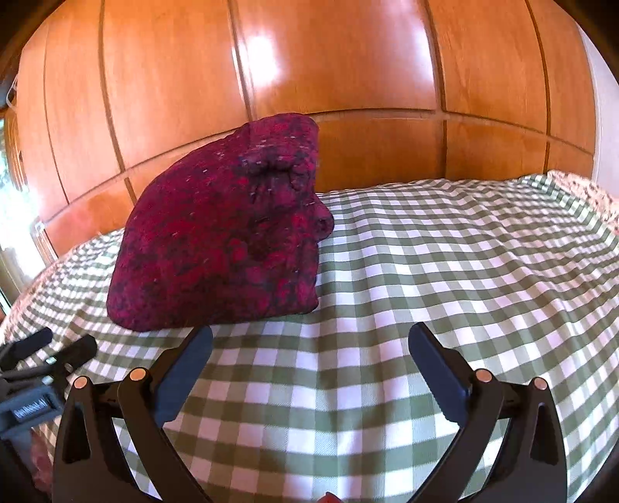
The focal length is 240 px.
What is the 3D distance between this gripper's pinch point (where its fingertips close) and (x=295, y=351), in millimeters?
37

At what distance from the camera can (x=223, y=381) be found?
13.7cm

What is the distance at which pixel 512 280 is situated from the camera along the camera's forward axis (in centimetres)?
16.7

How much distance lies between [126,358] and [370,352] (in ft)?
0.705

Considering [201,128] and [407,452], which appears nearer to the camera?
[407,452]

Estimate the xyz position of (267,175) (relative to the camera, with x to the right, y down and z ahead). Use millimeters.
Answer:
(-37, -75, 198)

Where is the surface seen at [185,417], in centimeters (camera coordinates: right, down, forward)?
(-8.0, 10.0, 11.4)

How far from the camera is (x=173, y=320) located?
17.0 cm

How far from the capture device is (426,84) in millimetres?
335

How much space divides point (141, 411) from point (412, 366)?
0.139m

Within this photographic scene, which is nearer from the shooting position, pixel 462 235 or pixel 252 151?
pixel 252 151

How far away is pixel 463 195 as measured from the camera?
1.036 feet

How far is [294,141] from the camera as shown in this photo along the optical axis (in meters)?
0.217

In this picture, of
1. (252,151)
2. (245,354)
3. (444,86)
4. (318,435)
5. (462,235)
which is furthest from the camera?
(444,86)

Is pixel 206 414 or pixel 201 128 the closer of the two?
pixel 206 414

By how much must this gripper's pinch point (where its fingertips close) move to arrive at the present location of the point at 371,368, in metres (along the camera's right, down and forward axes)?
(0.037, 0.030, 0.005)

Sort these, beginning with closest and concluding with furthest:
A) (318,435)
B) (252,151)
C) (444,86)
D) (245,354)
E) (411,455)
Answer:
1. (411,455)
2. (318,435)
3. (245,354)
4. (252,151)
5. (444,86)

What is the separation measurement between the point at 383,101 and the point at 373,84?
4.0 cm

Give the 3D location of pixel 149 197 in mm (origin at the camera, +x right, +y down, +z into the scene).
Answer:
(-157, -63, 191)

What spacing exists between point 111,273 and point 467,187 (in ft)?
2.106

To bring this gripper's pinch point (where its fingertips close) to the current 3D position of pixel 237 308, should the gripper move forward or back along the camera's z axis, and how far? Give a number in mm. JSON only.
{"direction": "forward", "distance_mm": 37}

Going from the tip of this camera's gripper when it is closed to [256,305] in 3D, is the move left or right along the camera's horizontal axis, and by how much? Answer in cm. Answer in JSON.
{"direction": "left", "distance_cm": 3.9}

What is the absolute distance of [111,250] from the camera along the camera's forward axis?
1.153ft

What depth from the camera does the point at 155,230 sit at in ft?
0.554

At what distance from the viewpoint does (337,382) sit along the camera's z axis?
0.430 ft

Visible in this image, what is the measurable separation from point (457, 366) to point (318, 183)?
46.0cm

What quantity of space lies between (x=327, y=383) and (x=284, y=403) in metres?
0.029
